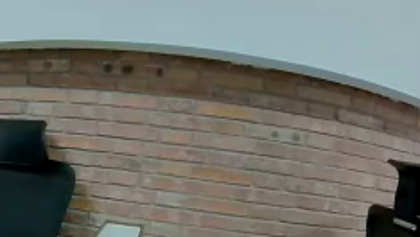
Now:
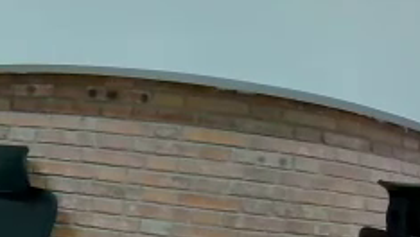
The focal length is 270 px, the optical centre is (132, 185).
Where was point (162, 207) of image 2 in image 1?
[176, 180]
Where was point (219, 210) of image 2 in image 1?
[232, 184]
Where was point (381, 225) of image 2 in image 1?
[389, 203]
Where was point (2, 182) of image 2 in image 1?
[21, 155]
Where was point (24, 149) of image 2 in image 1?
[42, 124]
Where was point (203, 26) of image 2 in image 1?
[218, 0]
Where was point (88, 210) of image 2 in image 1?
[105, 182]
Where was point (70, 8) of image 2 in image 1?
out of view
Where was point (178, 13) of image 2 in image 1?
out of view
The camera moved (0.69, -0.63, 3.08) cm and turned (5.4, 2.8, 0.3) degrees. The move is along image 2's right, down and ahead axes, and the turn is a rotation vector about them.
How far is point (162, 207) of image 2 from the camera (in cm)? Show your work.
In image 1: (176, 180)
Lens distortion: small
Corrected for the turn = (176, 180) rotated by (-5.4, -2.8, -0.3) degrees = (163, 205)
Shift in y = 205 - 207 = -2 px, too small to triangulate
Depth by eye ~ 97.4 cm
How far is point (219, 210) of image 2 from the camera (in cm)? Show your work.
In image 1: (232, 184)
Lens distortion: small
Corrected for the turn = (232, 184) rotated by (-5.4, -2.8, -0.3) degrees = (218, 209)
Shift in x = 218 - 219 = -1 px, too small to triangulate
Depth by eye ~ 96.1 cm
